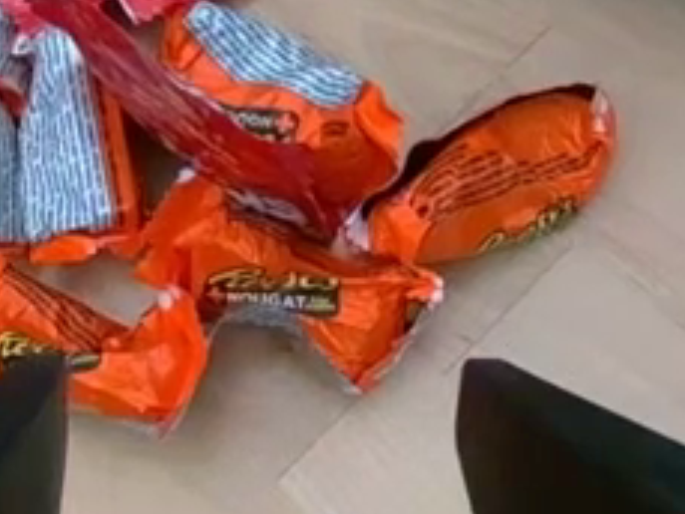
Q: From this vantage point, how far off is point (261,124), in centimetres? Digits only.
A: 24.3
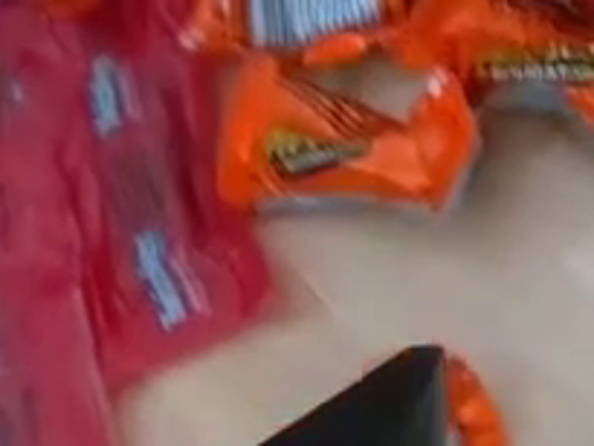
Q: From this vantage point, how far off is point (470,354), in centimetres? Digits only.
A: 22.4
